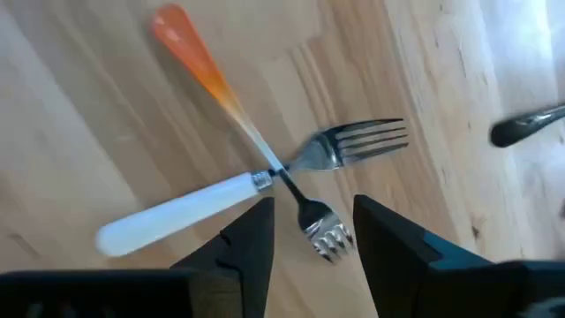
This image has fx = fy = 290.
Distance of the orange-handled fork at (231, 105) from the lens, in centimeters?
Roughly 15.0 centimeters
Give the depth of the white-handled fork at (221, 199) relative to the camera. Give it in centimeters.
Roughly 15.4 centimeters
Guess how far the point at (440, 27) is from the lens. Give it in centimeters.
Roughly 16.7 centimeters
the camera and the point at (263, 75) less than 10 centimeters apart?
No
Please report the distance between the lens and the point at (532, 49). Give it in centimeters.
Roughly 18.4 centimeters
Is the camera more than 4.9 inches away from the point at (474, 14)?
Yes
